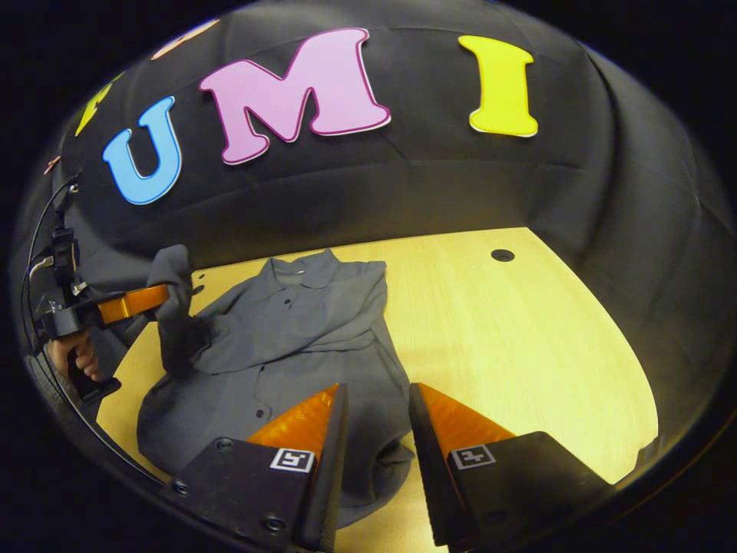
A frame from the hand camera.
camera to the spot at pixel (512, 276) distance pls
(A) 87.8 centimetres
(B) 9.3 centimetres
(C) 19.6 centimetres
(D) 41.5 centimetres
D
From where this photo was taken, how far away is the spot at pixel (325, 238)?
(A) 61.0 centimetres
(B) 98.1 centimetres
A
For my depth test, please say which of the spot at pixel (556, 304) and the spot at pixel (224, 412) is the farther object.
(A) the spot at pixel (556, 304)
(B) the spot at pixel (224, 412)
A
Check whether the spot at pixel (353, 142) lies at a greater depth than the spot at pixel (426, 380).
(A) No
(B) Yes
B
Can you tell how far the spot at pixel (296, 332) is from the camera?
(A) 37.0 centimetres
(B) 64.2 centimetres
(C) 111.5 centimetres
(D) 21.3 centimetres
A
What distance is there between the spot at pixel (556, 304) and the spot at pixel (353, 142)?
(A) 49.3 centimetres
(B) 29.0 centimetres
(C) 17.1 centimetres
A
